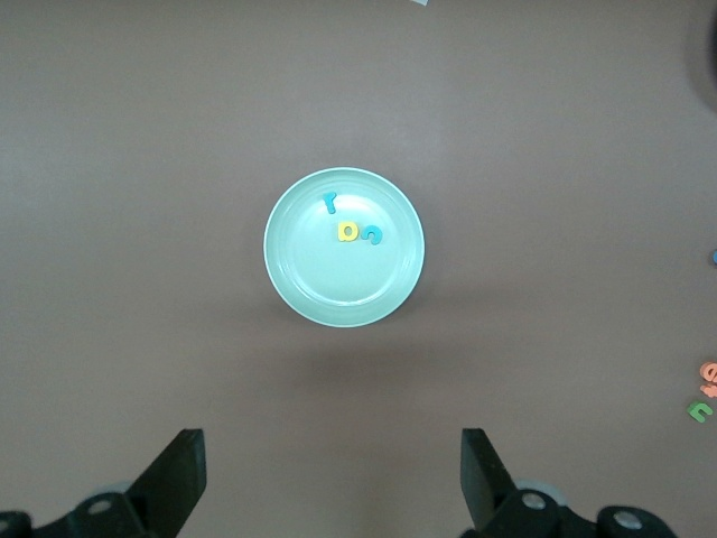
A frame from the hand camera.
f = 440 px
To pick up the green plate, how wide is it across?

7.9 inches

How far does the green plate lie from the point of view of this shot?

22.1 inches

